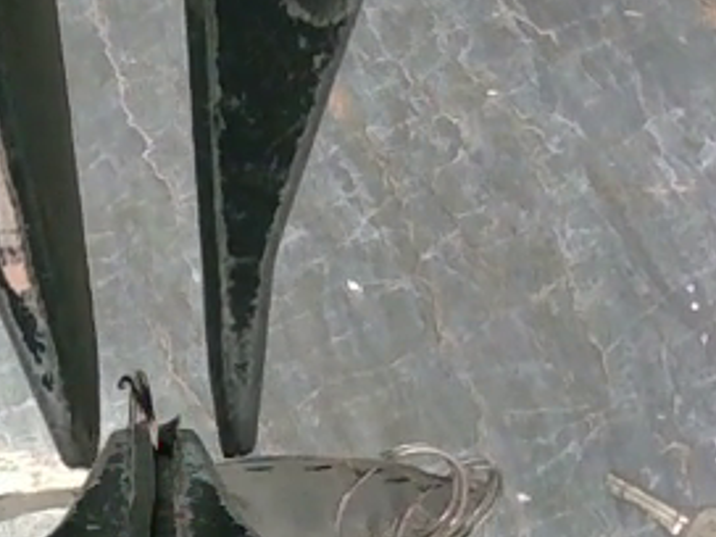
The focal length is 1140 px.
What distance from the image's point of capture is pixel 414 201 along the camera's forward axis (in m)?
0.485

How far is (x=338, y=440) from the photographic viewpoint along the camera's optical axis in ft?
1.459

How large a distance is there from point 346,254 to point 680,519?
161 mm

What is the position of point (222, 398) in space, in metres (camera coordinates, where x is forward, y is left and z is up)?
(0.158, 0.019, -0.018)

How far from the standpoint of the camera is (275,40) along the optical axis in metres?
0.118

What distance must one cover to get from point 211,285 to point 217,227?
0.013 metres

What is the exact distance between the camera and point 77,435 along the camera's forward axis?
158mm

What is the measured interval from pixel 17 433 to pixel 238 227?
1.108 ft

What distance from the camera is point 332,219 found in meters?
0.482

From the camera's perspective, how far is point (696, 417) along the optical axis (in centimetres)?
45.3

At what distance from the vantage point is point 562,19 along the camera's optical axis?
1.711ft

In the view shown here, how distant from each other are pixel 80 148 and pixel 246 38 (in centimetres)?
39.3

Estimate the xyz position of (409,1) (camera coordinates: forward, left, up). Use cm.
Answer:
(52.4, -2.0, 11.9)

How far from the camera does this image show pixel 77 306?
0.503 feet

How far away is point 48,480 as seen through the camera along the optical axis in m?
0.435

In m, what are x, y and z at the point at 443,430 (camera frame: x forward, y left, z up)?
(0.447, -0.031, -0.063)
